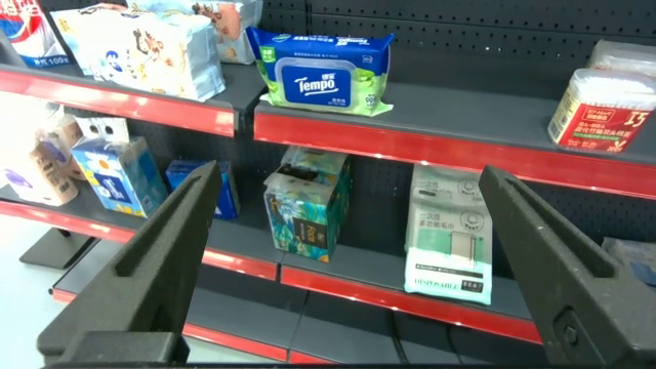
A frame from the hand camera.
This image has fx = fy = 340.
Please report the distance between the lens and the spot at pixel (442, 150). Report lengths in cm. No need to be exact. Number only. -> 45
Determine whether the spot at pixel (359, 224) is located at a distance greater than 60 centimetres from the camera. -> yes
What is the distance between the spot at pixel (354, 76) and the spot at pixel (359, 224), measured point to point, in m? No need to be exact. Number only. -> 0.46
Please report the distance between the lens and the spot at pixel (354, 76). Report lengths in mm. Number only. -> 436
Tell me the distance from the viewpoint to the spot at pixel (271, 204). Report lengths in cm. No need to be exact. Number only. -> 66
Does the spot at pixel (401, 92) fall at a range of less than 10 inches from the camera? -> no
